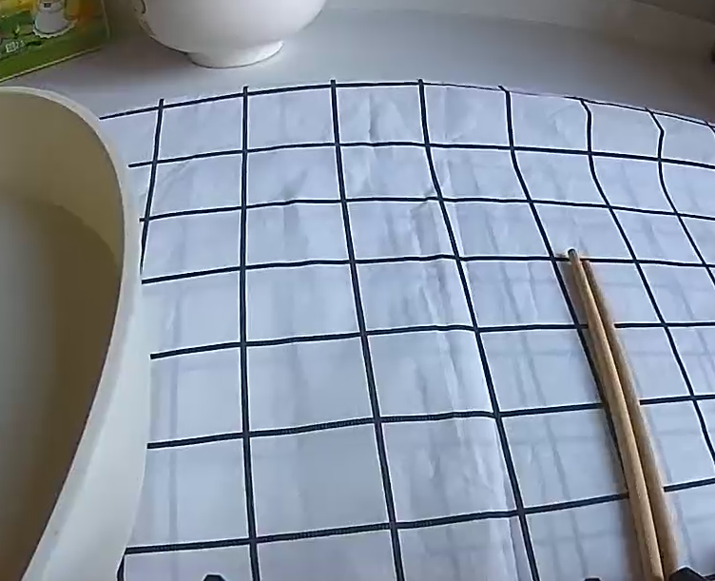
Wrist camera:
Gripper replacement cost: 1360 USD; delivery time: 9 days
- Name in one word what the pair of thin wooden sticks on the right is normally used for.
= Eating
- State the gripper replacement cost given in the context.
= 1360 USD
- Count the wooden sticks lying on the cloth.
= Two sticks
- What distance is there between the spot at 91,332 and point 484,197? In inches, please.
= 7.0
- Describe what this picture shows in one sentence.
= A white cloth with a dark grid pattern lies on a pale surface with a pair of wooden chopsticks on it, a cream-colored container at the left, and a white bowl and a green printed item at the back.
